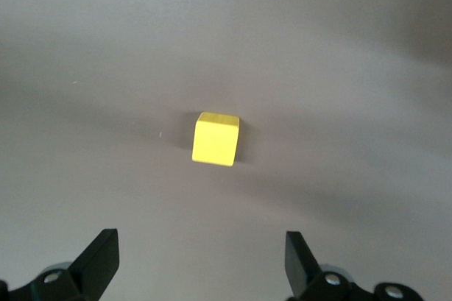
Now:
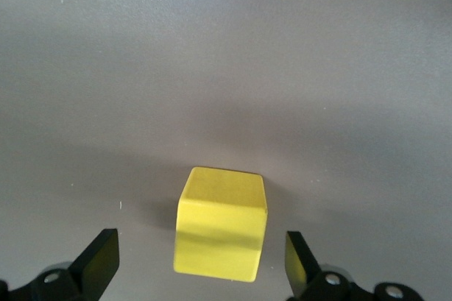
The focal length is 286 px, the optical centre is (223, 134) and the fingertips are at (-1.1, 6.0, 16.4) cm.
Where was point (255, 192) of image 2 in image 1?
[234, 121]
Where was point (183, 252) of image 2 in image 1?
[197, 149]
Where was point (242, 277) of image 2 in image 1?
[227, 163]
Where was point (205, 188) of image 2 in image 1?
[208, 118]
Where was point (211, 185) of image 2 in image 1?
[211, 118]
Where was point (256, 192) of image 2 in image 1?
[235, 121]
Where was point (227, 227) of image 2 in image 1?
[219, 136]
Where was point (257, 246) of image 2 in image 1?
[234, 146]
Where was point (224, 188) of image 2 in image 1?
[218, 119]
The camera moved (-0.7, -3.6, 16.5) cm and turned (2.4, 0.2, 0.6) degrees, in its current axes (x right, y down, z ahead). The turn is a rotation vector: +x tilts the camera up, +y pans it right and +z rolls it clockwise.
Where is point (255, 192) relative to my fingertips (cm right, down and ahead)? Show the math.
Same point in image 1: (234, 121)
Lens distortion: small
Without the rotation = (234, 121) rotated by (-2.4, -0.2, -0.6) degrees = (233, 133)
Parallax in y = 133 - 192 = -59 px
Pixels from centre = 133 - 134 = -1 px
Depth = (focal length · move down - pixels from centre · move ahead) / parallax = (286 · (-3.6) - (-1) · 16.5) / (-59) = (-1029.6 - (-16.5)) / (-59) = -1013.1 / (-59) = 17.2 cm
Right of the camera = (x - centre x) · depth / focal length = (255 - 223) · 17.2 / 286 = 1.9 cm
Down from the camera = (y - centre y) · depth / focal length = (192 - 134) · 17.2 / 286 = 3.5 cm
Offset = (right, down, depth) - fingertips = (1.9, 3.5, 17.2) - (-1.1, 6.0, 16.4) = (3.0, -2.5, 0.8) cm
Is that point where the fingertips would close? no
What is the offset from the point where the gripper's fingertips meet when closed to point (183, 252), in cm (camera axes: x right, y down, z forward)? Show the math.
Same point in image 1: (197, 149)
Lens distortion: small
Without the rotation = (197, 149) rotated by (-2.4, -0.2, -0.6) degrees = (196, 161)
Parallax in y = 161 - 252 = -91 px
Pixels from centre = 161 - 134 = 27 px
Depth = (focal length · move down - pixels from centre · move ahead) / parallax = (286 · (-3.6) - 27 · 16.5) / (-91) = (-1029.6 - 445.5) / (-91) = -1475.1 / (-91) = 16.2 cm
Right of the camera = (x - centre x) · depth / focal length = (183 - 223) · 16.2 / 286 = -2.3 cm
Down from the camera = (y - centre y) · depth / focal length = (252 - 134) · 16.2 / 286 = 6.7 cm
Offset = (right, down, depth) - fingertips = (-2.3, 6.7, 16.2) - (-1.1, 6.0, 16.4) = (-1.2, 0.7, -0.2) cm
Is that point where the fingertips would close? yes
